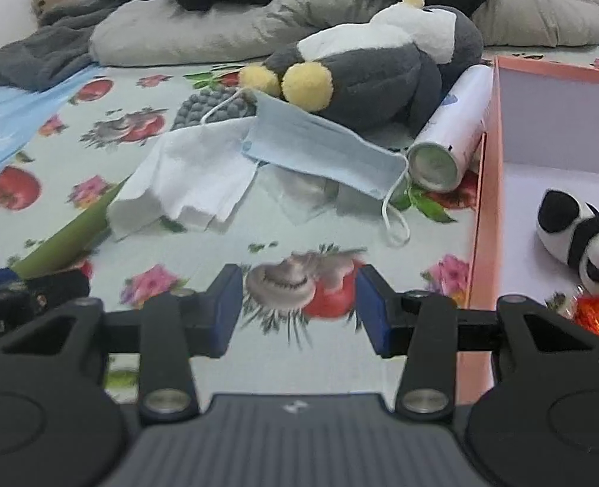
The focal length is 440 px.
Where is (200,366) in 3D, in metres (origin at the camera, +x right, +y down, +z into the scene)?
(-0.072, 0.092, 0.310)

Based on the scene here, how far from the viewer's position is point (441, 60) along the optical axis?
0.475 metres

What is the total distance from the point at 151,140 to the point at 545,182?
0.466m

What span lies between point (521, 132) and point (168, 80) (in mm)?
514

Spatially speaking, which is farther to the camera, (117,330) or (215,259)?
(215,259)

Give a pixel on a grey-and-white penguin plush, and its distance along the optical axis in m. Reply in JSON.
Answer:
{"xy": [380, 64], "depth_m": 0.408}

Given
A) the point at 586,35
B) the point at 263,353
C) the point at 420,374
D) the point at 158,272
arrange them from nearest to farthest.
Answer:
the point at 420,374 → the point at 263,353 → the point at 158,272 → the point at 586,35

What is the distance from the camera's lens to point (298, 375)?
29.9cm

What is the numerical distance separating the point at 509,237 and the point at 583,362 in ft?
1.065

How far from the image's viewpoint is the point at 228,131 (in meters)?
0.464

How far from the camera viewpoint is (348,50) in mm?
420

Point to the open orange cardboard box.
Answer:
(486, 182)

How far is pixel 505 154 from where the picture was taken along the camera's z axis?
0.420 metres

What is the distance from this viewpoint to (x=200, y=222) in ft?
1.372

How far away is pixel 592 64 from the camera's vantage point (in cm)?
56.9

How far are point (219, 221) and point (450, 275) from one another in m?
0.217

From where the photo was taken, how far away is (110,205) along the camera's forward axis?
0.391 metres

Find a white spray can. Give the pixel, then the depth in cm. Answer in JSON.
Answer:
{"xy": [451, 135], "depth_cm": 38.7}

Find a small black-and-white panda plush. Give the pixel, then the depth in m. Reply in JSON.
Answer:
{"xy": [587, 244], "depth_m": 0.285}

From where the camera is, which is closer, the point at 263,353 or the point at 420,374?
the point at 420,374

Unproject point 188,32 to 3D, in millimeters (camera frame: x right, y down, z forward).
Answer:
(-194, -357, 677)
